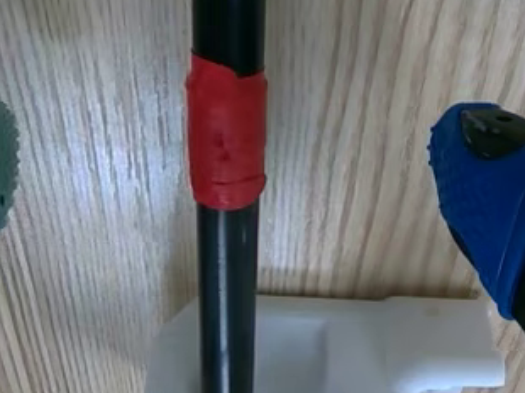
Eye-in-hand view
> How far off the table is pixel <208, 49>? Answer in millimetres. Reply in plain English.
It's 18 millimetres up.
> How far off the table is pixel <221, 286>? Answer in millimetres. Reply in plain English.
It's 24 millimetres up.
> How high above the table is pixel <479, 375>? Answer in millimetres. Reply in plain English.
It's 23 millimetres up.
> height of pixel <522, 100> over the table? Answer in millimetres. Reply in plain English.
Its height is 0 millimetres.
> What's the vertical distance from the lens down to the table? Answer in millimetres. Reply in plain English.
The camera is at 114 millimetres.
